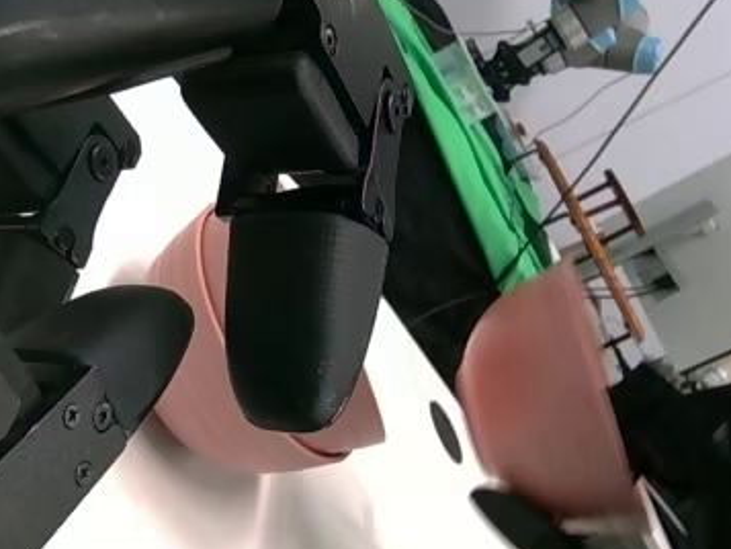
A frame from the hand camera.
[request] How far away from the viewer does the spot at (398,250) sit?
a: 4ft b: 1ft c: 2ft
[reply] a
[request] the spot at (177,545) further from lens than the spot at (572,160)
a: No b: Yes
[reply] a
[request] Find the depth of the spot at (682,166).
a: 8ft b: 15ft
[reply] a
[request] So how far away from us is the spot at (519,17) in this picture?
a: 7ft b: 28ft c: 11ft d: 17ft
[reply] a
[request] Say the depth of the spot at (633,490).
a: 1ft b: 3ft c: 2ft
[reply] a
